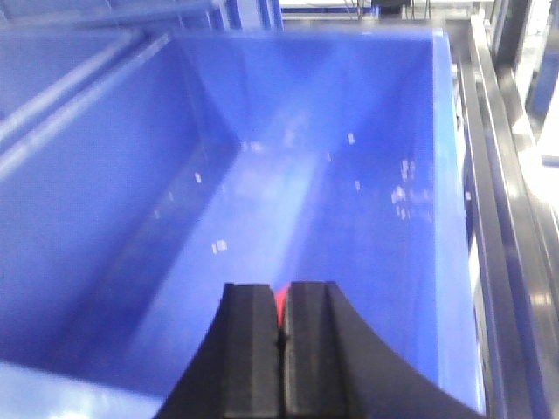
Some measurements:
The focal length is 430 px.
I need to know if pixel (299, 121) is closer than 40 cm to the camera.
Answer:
no
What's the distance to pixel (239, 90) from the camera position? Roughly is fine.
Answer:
59 cm
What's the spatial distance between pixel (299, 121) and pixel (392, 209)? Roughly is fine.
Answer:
18 cm
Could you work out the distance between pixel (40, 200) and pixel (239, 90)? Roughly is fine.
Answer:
30 cm
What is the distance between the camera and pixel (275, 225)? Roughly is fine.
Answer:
51 cm
